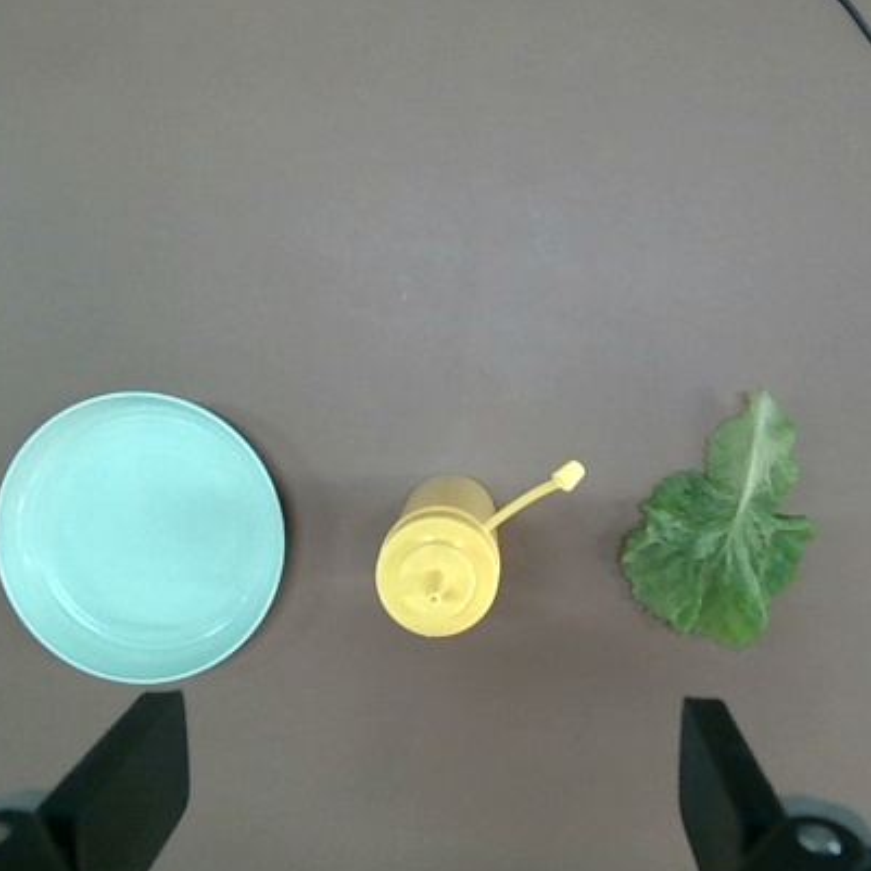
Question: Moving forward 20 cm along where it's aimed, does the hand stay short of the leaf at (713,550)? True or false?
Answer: True

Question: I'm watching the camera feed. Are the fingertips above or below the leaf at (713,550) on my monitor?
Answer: The fingertips appear below the leaf at (713,550) in the shot.

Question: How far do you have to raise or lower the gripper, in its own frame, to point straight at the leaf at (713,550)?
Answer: Shift 7.9 cm down.

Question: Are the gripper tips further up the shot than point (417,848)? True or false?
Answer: True.

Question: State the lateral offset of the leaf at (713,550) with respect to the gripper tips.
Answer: My estimate is 15.9 cm right.

